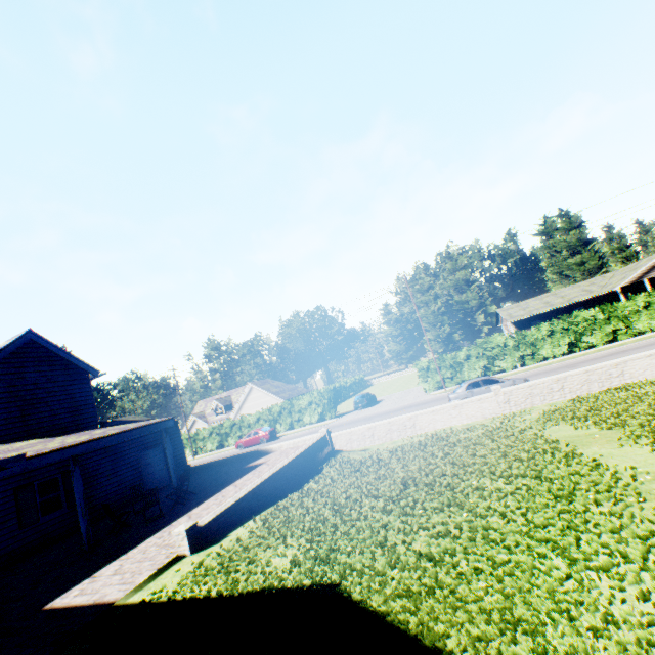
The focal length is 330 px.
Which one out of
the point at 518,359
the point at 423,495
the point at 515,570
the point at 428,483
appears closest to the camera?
the point at 515,570

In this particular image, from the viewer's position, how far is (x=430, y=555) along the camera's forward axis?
16.4 ft

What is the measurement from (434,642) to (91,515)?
1786 centimetres

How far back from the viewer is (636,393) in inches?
485

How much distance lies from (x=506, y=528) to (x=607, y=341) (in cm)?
3494

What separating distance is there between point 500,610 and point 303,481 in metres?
11.3

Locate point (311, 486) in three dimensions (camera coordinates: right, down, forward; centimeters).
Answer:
(-59, 593, 1221)

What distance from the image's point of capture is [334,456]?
1612cm

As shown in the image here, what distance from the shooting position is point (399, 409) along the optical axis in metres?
29.0

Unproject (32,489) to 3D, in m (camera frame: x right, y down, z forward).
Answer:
(-12.36, 6.79, 13.71)

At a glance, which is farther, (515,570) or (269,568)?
(269,568)

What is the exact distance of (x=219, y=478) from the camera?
15.9 meters

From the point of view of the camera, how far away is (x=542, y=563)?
13.7 feet

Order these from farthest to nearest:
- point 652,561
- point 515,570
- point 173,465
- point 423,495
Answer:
1. point 173,465
2. point 423,495
3. point 515,570
4. point 652,561

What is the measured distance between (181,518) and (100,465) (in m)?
8.37

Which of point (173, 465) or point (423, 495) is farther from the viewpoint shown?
point (173, 465)

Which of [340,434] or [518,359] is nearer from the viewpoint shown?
[340,434]

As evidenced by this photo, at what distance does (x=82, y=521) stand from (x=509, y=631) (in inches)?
514

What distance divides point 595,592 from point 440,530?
2390 millimetres

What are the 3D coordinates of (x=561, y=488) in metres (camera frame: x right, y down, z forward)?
(4.17, 2.87, 5.84)

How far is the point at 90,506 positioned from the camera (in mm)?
15445

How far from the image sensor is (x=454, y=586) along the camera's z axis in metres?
4.24

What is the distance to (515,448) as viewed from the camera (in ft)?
30.3
